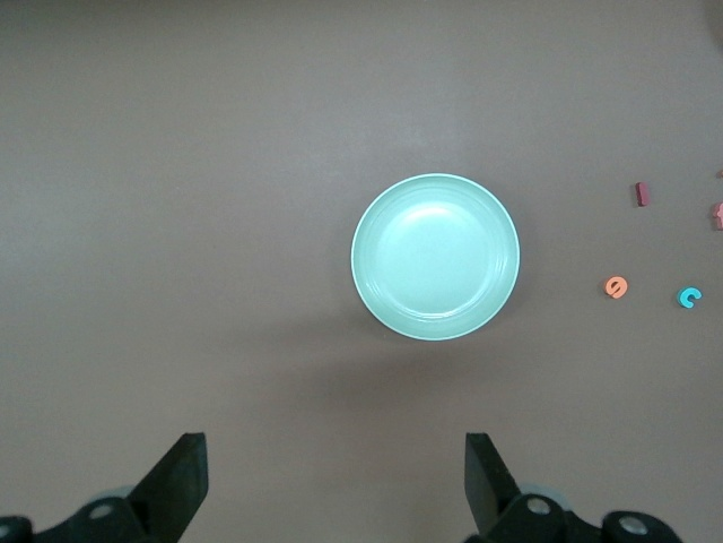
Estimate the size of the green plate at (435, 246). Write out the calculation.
True size: about 19.7 cm
Edges: (351, 256), (519, 256)
Size in the image = 519 - 351 = 168 px
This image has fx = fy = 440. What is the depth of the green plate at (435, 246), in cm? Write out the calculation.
Depth = focal length * true size / size in the image = 440 * 19.7 / 168 = 51.6 cm
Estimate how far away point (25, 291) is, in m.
0.565
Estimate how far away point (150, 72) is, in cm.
52.5
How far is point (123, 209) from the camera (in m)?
0.547
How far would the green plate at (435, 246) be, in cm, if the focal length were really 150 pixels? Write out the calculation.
Depth = focal length * true size / size in the image = 150 * 19.7 / 168 = 17.6 cm
